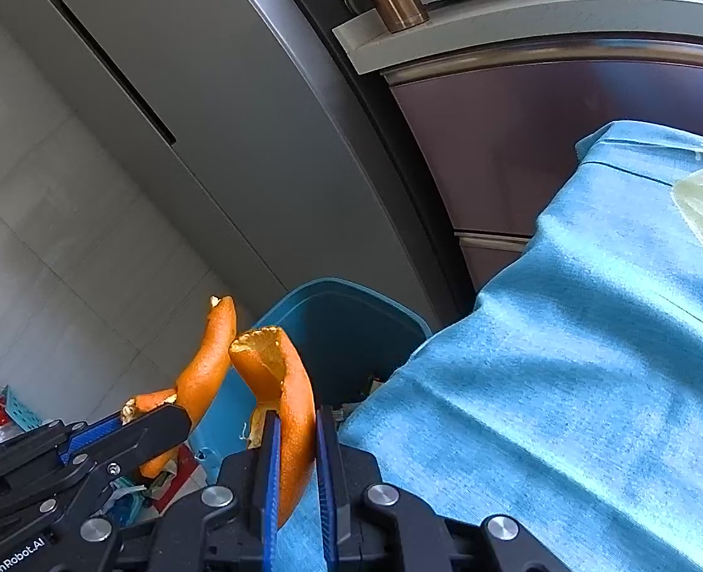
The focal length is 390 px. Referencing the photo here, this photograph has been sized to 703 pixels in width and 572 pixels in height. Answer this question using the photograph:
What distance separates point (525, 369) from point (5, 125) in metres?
1.44

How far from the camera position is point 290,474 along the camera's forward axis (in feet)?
0.34

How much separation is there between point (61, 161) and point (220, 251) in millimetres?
640

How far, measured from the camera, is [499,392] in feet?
0.51

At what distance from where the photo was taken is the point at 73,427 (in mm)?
140

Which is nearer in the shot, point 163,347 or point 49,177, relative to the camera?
point 49,177

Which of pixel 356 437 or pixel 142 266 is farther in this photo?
pixel 142 266

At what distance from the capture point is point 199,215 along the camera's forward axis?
3.530ft

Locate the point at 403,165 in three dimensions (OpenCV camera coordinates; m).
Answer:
(0.093, -0.208, 0.650)

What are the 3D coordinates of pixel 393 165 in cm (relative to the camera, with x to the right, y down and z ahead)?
(7.4, -20.4, 64.0)

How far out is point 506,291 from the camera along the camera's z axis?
0.621ft

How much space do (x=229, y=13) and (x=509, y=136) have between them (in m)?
0.43

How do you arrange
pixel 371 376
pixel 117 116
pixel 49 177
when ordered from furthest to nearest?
1. pixel 49 177
2. pixel 117 116
3. pixel 371 376

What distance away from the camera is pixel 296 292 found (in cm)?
37.5

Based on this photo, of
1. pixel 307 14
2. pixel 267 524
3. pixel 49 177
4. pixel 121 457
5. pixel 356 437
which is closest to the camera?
pixel 267 524

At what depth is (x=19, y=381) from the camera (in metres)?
0.93

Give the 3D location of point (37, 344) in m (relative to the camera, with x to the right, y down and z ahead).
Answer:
(-1.037, 0.171, 0.978)

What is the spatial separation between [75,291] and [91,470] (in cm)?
126.7

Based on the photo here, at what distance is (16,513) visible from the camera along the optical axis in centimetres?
7.7

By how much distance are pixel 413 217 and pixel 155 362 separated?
3.675ft

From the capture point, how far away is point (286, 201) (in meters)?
0.78

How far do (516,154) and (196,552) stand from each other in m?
0.58
